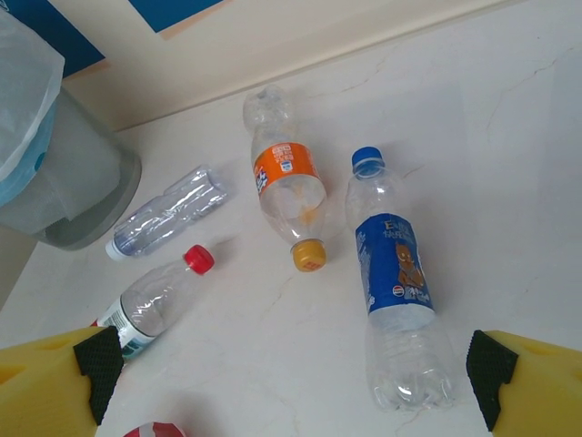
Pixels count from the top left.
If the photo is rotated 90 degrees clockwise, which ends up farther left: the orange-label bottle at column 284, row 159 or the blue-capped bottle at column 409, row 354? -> the blue-capped bottle
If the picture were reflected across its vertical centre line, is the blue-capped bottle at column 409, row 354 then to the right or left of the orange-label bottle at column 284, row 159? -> left
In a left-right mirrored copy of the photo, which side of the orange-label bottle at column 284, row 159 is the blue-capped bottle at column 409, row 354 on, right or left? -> left
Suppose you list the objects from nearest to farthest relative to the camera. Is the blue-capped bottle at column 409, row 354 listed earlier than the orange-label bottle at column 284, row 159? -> yes
